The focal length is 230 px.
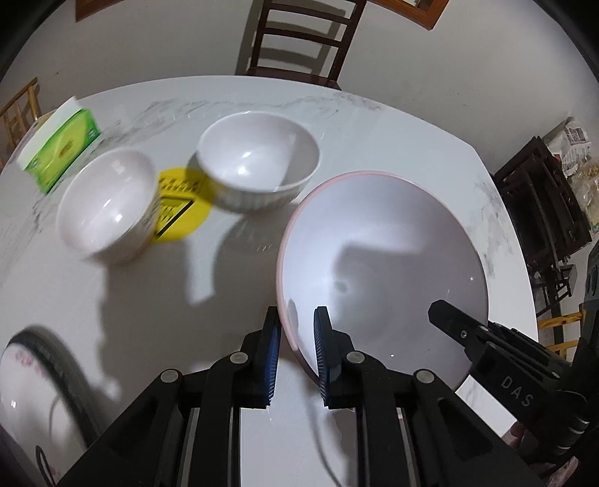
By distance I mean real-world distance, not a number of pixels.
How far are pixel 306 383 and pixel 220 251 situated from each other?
14.3cm

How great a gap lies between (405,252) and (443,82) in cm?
127.1

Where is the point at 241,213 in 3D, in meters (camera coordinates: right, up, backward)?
(-0.058, 0.042, -0.228)

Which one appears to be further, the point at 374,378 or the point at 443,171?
the point at 443,171

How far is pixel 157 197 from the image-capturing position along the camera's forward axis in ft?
0.523

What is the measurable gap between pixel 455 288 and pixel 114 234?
1.062 ft

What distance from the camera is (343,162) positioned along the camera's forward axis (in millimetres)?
293

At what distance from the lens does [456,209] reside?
1.062ft

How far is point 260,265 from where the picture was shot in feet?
0.695

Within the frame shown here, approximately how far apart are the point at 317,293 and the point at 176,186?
191mm

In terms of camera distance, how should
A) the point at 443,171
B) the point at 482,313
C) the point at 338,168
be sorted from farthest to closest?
the point at 443,171
the point at 338,168
the point at 482,313

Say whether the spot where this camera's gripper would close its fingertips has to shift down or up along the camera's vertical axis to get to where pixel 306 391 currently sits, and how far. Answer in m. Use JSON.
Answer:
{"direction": "down", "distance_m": 0.085}

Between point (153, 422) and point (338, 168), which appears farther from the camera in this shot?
point (338, 168)

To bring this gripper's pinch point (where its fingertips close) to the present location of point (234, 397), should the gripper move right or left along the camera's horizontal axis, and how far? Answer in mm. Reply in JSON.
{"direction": "left", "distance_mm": 20}

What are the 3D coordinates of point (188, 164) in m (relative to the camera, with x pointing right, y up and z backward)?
(-0.131, 0.108, -0.239)

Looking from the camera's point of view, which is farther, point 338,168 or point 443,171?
point 443,171

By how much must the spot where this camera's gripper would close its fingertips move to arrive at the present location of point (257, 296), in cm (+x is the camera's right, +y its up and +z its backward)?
(-3.6, -0.2, -7.0)

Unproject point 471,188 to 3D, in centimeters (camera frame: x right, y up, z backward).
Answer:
(36.9, 14.1, -37.5)

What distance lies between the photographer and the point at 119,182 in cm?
17.8

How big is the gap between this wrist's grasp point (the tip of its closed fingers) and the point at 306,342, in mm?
19

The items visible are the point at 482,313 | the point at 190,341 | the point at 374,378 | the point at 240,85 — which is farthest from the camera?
the point at 240,85

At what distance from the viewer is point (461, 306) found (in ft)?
0.464

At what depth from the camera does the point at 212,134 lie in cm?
19.0

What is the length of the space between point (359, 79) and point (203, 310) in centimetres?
114.1

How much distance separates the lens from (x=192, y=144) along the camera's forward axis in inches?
9.95

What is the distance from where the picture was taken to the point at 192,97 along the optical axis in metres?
0.294

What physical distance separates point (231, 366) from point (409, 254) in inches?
6.40
